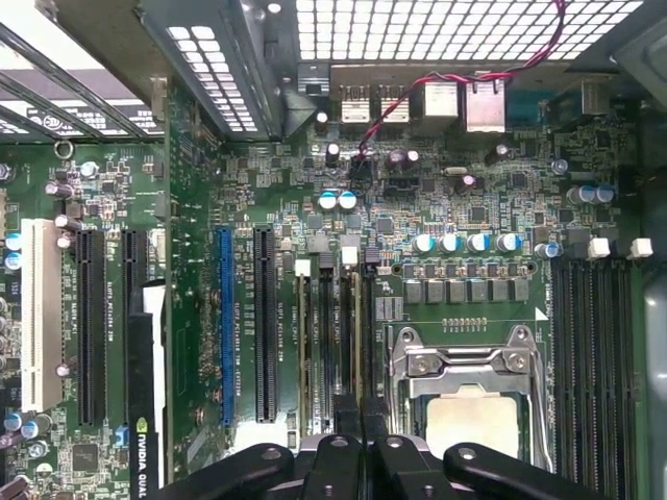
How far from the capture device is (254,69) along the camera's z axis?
0.129 meters

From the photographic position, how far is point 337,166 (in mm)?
200

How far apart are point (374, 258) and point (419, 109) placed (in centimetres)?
6.8

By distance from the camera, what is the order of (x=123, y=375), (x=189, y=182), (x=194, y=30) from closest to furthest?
(x=194, y=30) < (x=189, y=182) < (x=123, y=375)

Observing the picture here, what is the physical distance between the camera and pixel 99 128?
0.183m

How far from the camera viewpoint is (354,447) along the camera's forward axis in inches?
4.35

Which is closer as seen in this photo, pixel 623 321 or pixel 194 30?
pixel 194 30

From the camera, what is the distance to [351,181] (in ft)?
0.657

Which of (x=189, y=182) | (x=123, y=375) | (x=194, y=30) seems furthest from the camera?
(x=123, y=375)

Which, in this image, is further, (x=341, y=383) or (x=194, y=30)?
(x=341, y=383)

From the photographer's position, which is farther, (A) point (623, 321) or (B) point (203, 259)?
(A) point (623, 321)

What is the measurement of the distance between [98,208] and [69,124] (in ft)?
0.130

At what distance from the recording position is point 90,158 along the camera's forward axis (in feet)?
0.647

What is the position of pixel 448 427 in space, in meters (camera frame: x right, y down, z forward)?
(0.055, 0.080, 0.192)

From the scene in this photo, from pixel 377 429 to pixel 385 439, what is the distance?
0.039 feet

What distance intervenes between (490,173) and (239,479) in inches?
6.84

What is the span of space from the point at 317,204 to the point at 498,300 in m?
0.097

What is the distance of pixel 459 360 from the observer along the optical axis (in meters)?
0.195

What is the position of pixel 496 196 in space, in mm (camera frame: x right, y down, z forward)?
(81, -29, 202)

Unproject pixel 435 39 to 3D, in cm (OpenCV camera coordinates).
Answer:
(3.8, -7.9, 15.0)

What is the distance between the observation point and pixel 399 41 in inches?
5.95

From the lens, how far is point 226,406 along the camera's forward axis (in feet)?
0.615

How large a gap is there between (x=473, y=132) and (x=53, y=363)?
213mm
